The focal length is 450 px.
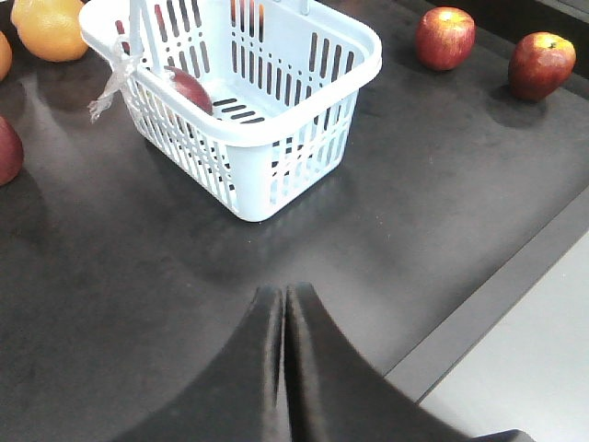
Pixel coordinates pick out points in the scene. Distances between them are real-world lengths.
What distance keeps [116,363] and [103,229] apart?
0.144 metres

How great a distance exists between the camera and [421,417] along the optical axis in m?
0.063

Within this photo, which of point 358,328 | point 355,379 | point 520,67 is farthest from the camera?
point 520,67

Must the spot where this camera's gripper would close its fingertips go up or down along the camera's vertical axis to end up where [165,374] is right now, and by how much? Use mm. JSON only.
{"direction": "down", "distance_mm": 105}

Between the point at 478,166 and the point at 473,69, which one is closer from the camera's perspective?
the point at 478,166

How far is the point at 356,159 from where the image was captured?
1.741 feet

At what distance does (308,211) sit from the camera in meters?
0.481

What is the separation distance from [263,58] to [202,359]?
34.7 centimetres

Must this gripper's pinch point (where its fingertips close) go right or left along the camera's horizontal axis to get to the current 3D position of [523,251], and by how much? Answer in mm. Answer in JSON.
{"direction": "right", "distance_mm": 193}

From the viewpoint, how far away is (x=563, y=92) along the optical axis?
61.4cm

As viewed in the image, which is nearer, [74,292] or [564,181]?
[74,292]

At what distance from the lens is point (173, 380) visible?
0.366 metres

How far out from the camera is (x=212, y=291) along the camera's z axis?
1.373 feet

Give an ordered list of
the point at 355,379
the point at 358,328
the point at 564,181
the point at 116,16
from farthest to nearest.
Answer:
the point at 564,181 > the point at 116,16 > the point at 358,328 > the point at 355,379

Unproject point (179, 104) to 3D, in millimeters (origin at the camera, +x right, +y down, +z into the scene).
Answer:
(-82, -81, 364)

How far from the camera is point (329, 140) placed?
45.6 centimetres

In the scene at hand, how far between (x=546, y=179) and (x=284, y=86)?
0.315 m

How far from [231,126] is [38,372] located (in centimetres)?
24.9

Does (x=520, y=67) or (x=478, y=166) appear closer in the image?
(x=478, y=166)

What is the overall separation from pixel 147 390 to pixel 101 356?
0.051 m

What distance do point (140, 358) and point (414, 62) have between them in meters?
0.535

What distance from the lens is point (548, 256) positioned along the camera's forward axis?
14.31 inches

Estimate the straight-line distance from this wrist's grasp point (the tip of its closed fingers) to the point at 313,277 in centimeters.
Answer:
31.3

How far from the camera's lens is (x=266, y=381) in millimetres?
73

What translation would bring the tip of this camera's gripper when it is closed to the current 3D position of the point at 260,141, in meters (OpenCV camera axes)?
(-0.016, -0.080, 0.230)

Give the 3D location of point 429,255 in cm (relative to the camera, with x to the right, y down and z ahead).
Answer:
(14.5, 4.9, 44.8)

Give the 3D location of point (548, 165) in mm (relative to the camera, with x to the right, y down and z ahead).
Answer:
(308, -47, 526)
